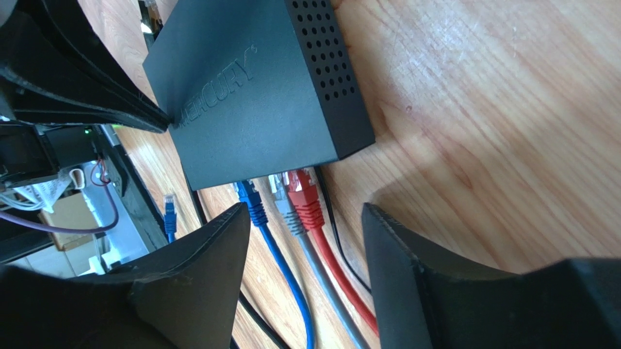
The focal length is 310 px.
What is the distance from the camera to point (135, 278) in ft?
0.195

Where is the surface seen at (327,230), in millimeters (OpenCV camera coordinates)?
(12, 33, 179)

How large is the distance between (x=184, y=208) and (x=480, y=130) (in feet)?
1.032

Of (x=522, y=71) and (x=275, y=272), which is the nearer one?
(x=522, y=71)

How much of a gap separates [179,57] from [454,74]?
148mm

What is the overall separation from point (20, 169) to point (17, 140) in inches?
1.65

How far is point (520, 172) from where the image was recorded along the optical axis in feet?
0.327

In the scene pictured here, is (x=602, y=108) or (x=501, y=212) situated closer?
(x=602, y=108)

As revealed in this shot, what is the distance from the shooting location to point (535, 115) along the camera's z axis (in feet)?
0.301

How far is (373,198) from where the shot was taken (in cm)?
14.7

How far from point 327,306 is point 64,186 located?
0.939 meters

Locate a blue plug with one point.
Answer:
(250,198)

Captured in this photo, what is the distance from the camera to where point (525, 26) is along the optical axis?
86mm

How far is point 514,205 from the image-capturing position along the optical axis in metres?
0.104

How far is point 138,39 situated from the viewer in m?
0.275

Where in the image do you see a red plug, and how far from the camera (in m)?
(304,195), 0.152 m

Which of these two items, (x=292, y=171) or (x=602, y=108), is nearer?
(x=602, y=108)

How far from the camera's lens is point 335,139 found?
117mm

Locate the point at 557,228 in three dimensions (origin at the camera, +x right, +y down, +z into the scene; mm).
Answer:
(79, 17, 98)

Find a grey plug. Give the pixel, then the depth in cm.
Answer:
(281, 195), 16.4 cm
